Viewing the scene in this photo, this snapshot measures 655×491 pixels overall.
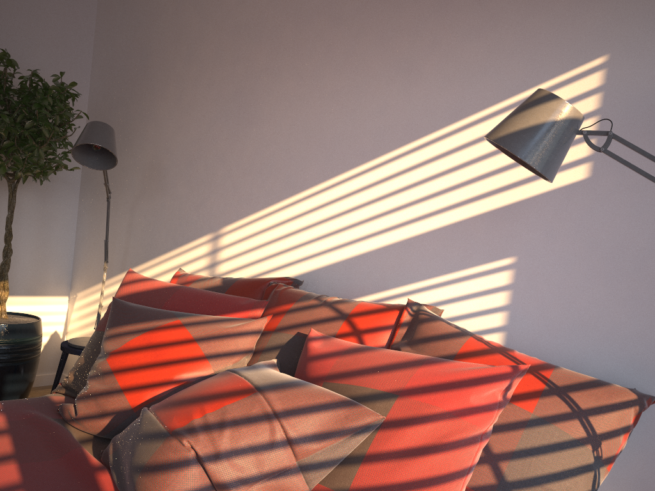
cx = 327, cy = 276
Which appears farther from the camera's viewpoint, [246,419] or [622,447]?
[622,447]

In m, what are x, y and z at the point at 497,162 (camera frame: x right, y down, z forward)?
(0.58, -0.39, 1.95)

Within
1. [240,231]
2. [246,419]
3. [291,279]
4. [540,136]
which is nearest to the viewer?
[540,136]

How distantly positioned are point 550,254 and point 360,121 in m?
0.96

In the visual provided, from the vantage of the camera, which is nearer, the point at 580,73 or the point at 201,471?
the point at 201,471

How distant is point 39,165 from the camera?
3.04 meters

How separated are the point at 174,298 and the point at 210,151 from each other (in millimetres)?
1032

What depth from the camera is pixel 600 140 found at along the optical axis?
173 cm

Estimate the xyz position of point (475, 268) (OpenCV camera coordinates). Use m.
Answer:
(0.52, -0.03, 1.98)

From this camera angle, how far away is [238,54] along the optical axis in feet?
9.32

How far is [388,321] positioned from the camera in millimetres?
1920

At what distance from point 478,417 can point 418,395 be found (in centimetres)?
15

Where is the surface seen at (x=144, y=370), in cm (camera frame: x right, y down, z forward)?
(-59, 30, 184)

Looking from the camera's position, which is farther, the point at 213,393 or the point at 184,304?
the point at 184,304

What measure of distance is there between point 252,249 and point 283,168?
0.42m

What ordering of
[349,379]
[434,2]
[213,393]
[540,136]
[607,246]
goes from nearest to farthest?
1. [540,136]
2. [213,393]
3. [349,379]
4. [607,246]
5. [434,2]

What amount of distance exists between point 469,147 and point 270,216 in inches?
40.1

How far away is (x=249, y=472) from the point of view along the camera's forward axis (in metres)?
1.29

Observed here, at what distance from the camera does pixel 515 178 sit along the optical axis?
1.90m

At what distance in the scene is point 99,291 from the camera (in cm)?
365

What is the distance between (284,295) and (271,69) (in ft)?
3.82

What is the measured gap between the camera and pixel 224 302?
86.2 inches

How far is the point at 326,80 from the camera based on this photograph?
246 centimetres
